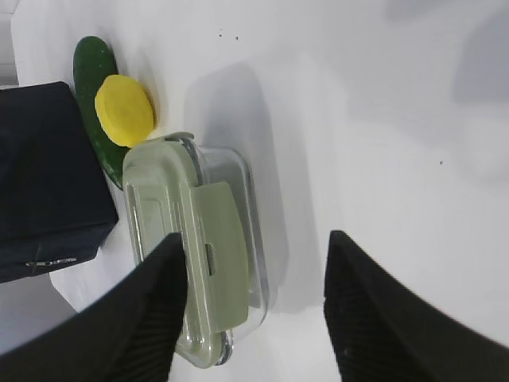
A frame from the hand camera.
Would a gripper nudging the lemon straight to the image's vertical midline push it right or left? Right
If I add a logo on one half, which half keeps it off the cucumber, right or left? Right
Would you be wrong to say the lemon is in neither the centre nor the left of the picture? Yes
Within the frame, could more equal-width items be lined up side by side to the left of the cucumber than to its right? No
